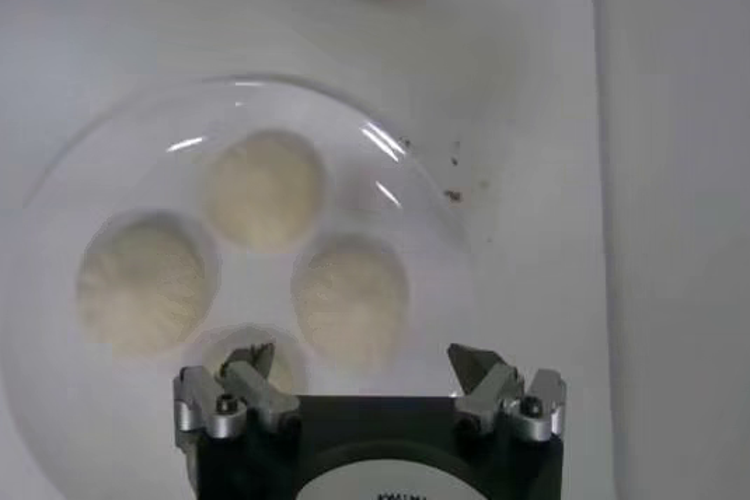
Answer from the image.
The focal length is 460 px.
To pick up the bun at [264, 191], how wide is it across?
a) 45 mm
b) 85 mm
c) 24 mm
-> b
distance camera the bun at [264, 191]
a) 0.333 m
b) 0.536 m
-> a
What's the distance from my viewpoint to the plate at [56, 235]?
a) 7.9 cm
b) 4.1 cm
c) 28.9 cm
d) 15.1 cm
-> c
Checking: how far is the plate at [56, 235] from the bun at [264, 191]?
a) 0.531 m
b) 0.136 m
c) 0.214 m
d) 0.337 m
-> b
